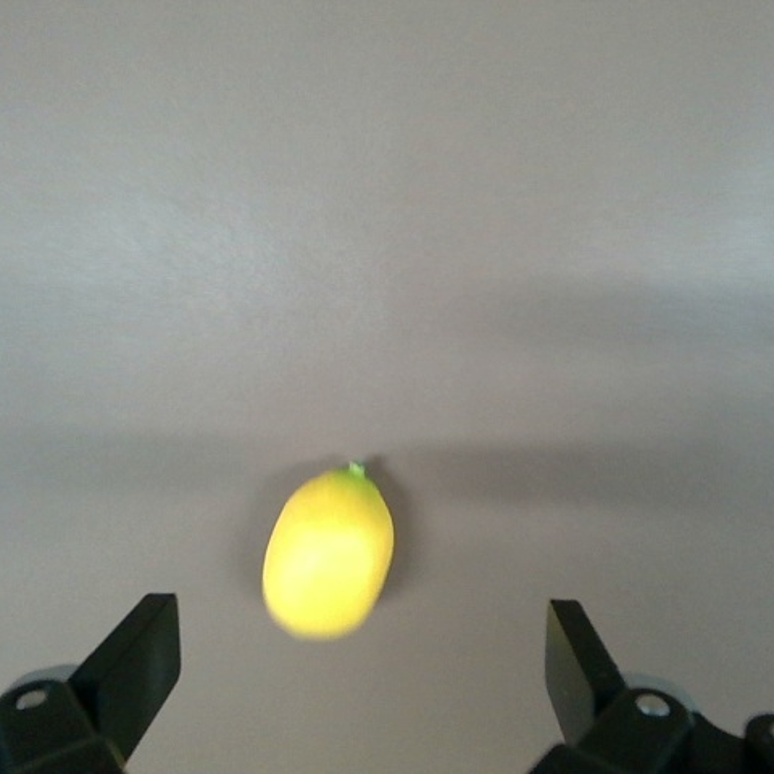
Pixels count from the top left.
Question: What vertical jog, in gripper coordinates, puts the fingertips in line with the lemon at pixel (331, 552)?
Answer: Down by 1.0 inches

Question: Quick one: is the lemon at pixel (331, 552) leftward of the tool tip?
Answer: Yes

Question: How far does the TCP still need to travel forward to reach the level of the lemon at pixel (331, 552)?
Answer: About 5.3 inches

